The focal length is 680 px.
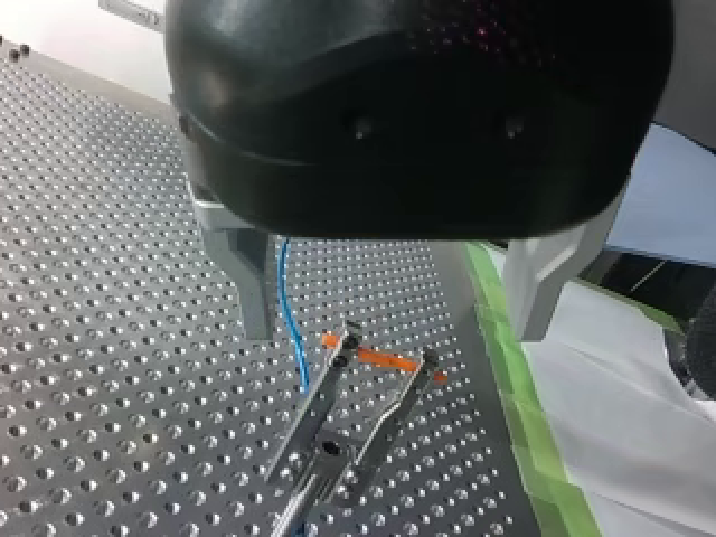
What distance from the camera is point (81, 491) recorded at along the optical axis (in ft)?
1.01

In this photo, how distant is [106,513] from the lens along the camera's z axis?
0.31 m

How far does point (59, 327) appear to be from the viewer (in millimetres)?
393

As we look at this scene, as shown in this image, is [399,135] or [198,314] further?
[198,314]

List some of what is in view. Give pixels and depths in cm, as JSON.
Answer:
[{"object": "orange-tipped clip", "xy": [321, 408], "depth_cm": 20.2}]

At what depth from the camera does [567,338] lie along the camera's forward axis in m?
0.72

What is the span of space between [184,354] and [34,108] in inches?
13.94

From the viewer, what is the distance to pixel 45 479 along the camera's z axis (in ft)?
1.00

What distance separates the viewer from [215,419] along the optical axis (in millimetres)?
387

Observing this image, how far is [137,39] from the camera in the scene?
0.95 m

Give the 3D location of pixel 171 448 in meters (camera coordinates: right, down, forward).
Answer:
(-0.097, 0.094, 0.350)

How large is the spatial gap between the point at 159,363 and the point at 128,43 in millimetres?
653

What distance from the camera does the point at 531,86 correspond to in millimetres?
76

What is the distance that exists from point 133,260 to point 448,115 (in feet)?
1.45

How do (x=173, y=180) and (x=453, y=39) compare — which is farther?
(x=173, y=180)

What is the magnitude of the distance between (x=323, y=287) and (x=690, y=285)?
0.77 meters

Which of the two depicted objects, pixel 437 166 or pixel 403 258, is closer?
pixel 437 166

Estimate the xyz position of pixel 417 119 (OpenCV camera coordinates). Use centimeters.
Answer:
(0.7, -1.7, 7.8)
